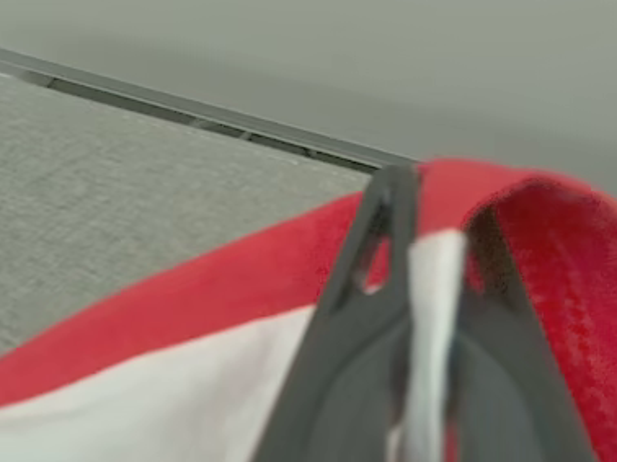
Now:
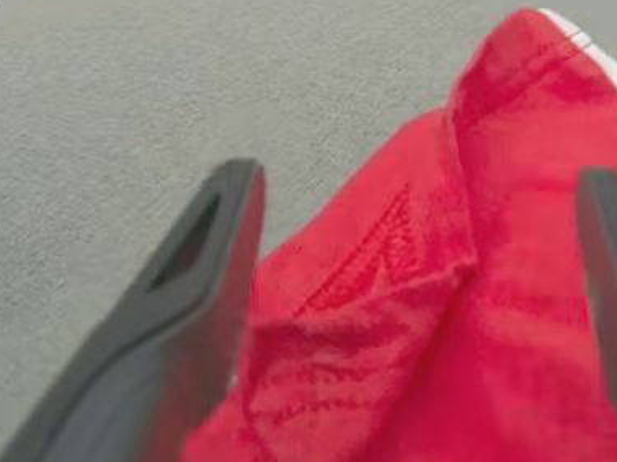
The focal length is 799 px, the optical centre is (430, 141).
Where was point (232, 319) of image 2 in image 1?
on the gripper
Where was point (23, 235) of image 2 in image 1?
out of view
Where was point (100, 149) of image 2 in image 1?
out of view
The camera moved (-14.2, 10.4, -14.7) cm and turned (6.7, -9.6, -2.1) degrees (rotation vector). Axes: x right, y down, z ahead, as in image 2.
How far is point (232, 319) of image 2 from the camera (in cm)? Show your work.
Same point in image 1: it moves with the camera, so can't triangulate
Depth by eye ~ 8.8 cm
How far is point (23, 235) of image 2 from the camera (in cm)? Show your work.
Same point in image 1: out of view, so can't triangulate
Depth by eye ~ 28.2 cm
